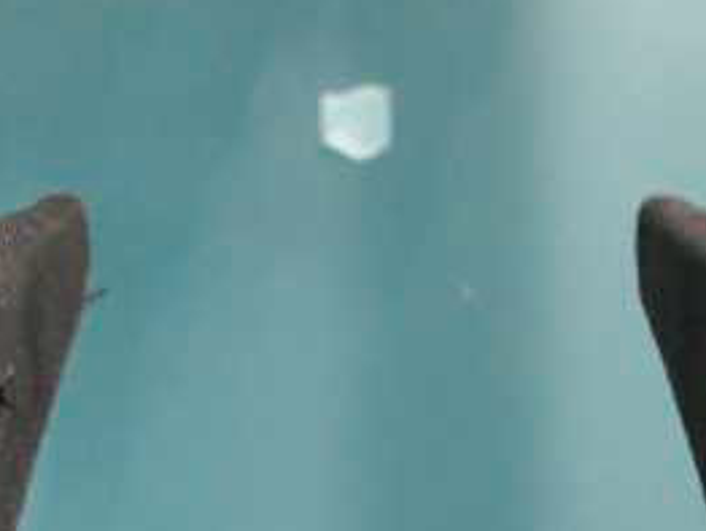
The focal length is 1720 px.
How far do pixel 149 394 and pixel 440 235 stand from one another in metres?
0.046

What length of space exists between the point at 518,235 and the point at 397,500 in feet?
0.135

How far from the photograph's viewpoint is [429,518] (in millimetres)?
230

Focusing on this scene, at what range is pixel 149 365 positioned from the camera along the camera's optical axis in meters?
0.236

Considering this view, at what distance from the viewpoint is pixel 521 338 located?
0.780 feet

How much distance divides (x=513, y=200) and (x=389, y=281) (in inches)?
0.85

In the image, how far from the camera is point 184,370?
23.5cm

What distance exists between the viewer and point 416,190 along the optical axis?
9.64 inches

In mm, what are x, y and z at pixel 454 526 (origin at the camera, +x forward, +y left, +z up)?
(229, -13, -35)

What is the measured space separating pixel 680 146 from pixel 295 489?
0.244 ft

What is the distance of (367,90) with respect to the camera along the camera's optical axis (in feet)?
0.818

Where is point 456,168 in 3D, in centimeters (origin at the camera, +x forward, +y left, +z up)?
(24.6, -1.5, 1.4)

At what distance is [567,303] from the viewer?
240 millimetres

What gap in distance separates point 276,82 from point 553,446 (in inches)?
2.59

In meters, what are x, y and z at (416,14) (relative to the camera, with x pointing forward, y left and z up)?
(0.253, -0.009, 0.037)

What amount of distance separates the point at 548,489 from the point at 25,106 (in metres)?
0.092

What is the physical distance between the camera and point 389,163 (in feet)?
0.806

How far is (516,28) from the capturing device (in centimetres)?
25.3
